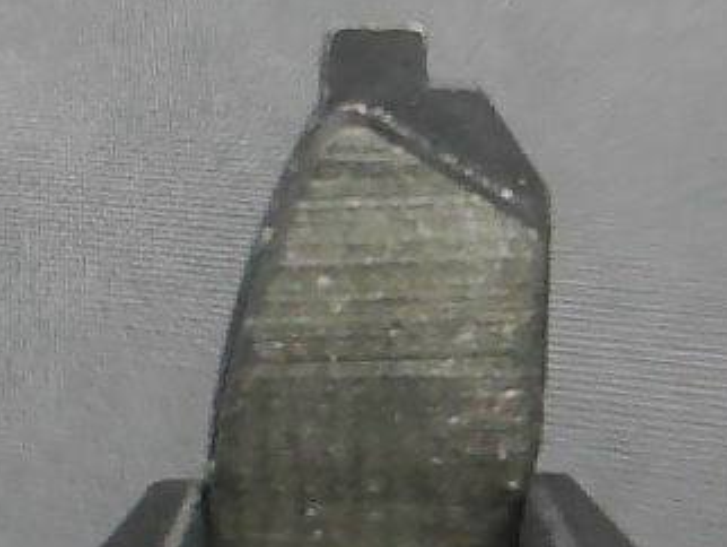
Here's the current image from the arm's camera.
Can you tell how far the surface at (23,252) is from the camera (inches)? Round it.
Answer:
13 inches
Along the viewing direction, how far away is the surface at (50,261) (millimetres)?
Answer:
336 millimetres
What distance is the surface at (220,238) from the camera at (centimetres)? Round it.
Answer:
33 centimetres
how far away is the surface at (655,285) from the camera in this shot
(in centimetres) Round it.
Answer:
30 centimetres
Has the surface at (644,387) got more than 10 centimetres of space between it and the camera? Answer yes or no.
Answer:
Yes
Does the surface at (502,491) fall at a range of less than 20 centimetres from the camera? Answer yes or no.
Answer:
Yes
